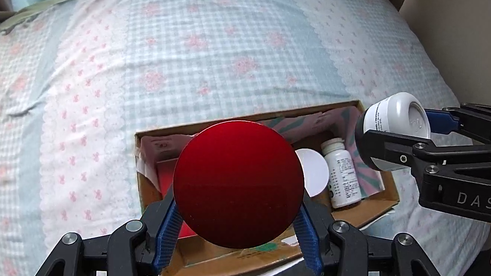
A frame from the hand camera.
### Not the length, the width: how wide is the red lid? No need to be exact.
2 inches

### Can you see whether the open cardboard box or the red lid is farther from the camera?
The open cardboard box

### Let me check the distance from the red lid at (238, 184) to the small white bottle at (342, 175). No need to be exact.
11 inches

